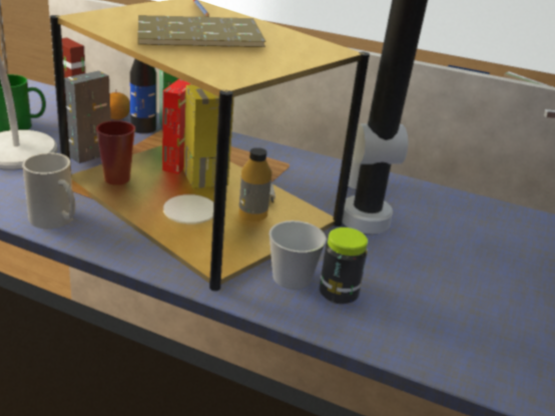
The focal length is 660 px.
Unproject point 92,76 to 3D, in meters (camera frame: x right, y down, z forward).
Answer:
(-0.372, -0.264, 1.301)

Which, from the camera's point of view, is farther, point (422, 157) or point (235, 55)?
point (422, 157)

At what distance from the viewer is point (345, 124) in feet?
5.255

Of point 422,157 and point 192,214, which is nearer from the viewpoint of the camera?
point 192,214

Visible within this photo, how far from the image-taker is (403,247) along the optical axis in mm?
1194

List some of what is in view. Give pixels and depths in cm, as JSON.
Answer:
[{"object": "box", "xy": [173, 126], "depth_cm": 127.4}, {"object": "mug", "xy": [18, 99], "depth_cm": 141.3}, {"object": "bottle", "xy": [143, 97], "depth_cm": 145.8}, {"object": "book", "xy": [198, 31], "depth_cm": 107.0}]

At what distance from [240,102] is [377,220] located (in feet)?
2.055

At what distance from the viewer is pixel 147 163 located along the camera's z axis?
1.351 metres

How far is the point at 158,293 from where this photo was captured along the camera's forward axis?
1034mm

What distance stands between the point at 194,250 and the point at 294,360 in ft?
3.307

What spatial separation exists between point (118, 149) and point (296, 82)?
0.550 metres

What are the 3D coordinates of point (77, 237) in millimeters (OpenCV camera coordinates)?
(-345, 50, 1122)

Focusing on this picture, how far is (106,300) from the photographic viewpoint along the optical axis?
2234mm

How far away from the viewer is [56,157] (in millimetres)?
1147

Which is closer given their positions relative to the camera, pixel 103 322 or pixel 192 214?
pixel 103 322

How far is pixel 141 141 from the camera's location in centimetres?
146.3

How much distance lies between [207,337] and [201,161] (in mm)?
1000

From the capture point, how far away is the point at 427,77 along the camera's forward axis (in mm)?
1475
